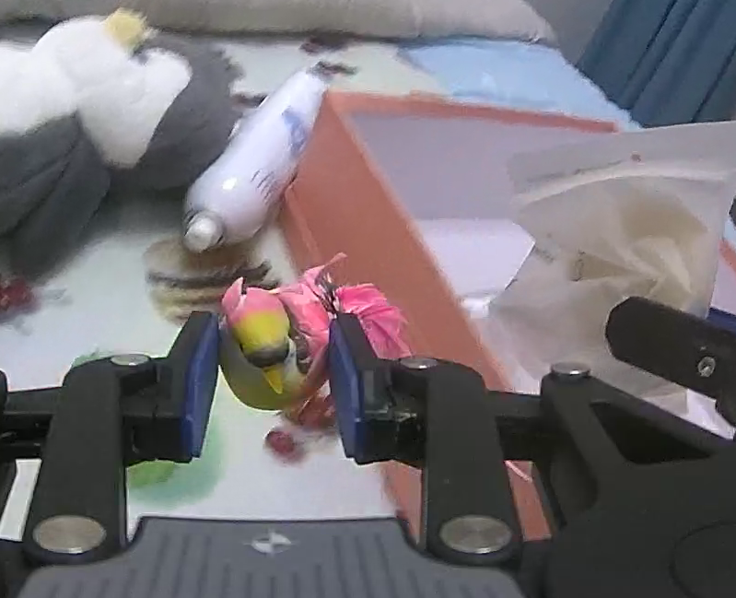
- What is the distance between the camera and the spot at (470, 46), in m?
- I'd estimate 0.927 m.
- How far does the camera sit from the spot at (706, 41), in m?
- Close to 2.080 m.
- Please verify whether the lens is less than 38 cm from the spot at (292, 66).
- Nope
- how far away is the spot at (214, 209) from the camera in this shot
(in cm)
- 44.8 cm from the camera.
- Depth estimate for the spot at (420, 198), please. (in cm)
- Depth: 57.2 cm.
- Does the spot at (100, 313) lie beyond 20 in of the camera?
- Nope
